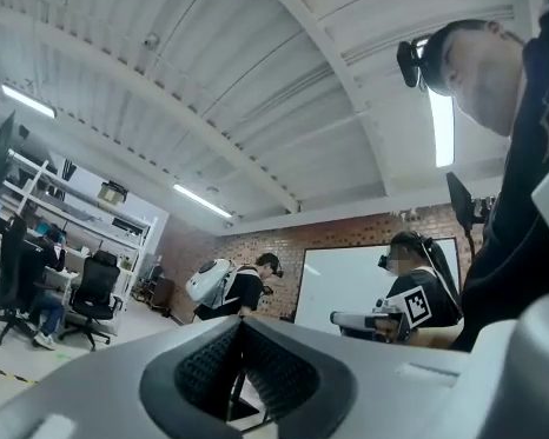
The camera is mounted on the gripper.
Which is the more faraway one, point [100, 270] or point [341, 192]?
point [341, 192]
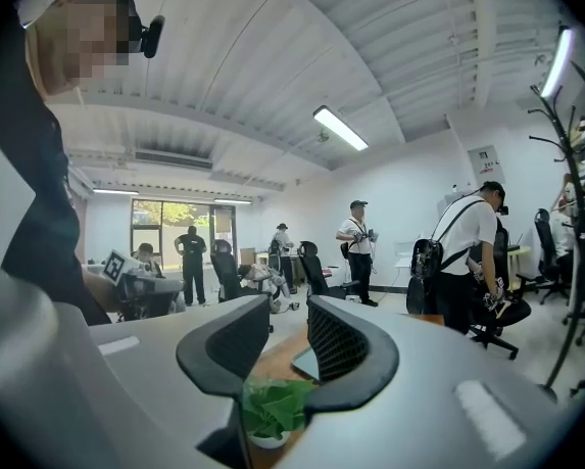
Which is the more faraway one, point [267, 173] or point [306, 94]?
point [267, 173]
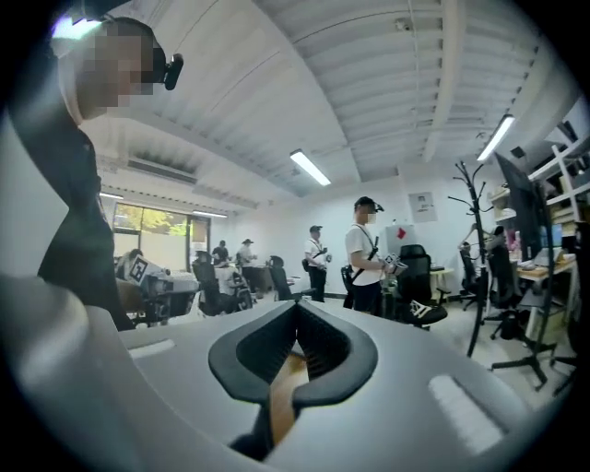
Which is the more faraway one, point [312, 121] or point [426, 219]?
point [426, 219]
